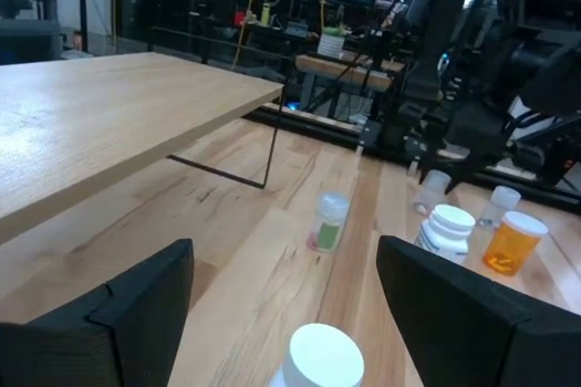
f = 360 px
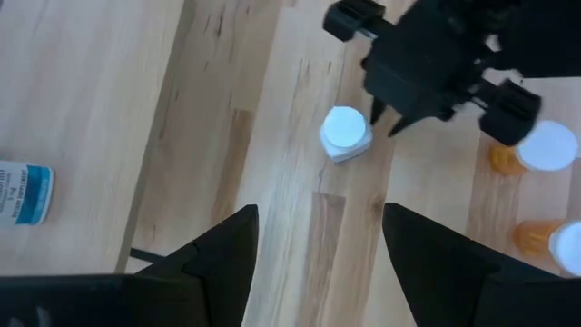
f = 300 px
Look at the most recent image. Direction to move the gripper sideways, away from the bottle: right.
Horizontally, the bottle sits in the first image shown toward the right.
